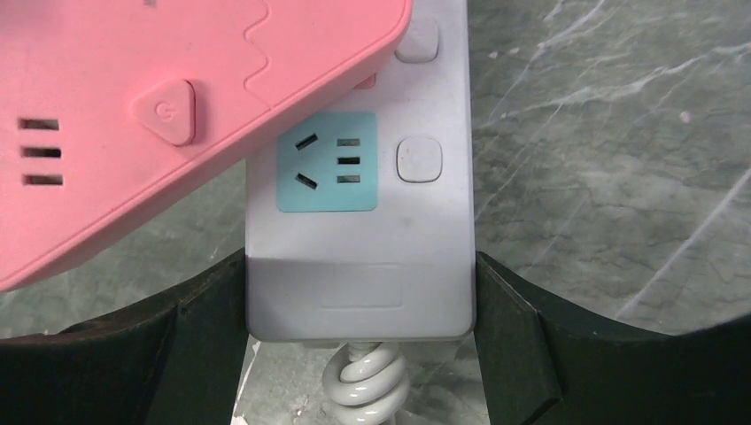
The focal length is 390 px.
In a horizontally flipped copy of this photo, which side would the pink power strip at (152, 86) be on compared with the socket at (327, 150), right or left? right
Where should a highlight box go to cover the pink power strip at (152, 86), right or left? left
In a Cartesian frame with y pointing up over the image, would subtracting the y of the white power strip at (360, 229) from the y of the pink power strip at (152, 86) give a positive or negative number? positive
